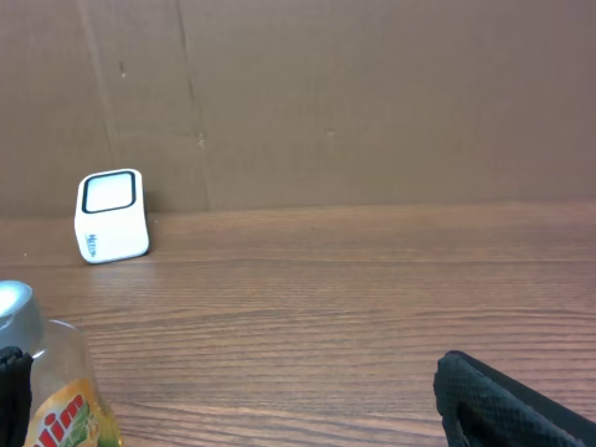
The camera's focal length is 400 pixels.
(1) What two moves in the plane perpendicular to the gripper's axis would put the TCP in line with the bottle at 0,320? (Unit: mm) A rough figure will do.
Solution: It's 105 mm to the left and 39 mm down.
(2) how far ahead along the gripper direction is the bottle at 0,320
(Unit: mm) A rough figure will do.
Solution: 67 mm from the fingertips.
